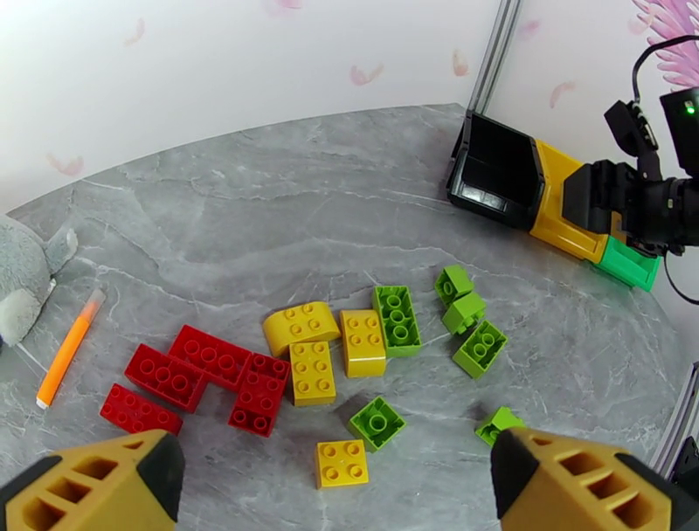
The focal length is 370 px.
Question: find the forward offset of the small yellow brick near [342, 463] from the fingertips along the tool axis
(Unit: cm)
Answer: Approx. 8.0 centimetres.

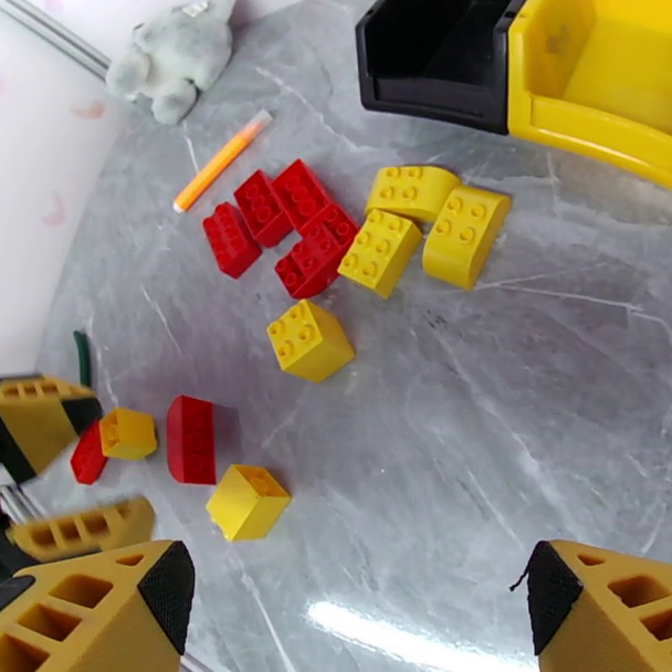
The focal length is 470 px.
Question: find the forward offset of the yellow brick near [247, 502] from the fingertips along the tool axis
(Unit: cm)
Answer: Approx. 13.2 centimetres.

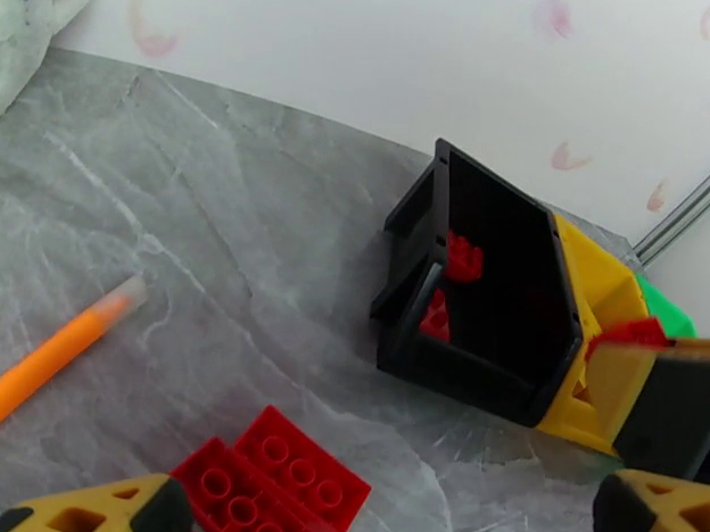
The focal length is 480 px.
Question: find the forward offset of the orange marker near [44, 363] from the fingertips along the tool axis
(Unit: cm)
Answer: Approx. 7.2 centimetres.

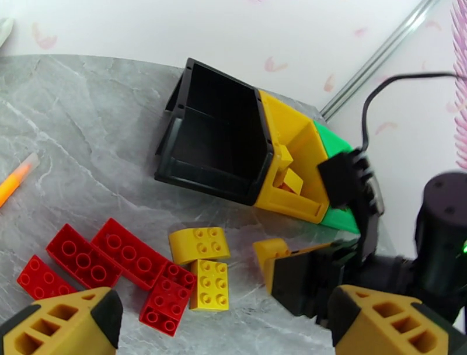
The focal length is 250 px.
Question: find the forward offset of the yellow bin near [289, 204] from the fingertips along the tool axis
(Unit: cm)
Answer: Approx. 20.1 centimetres.

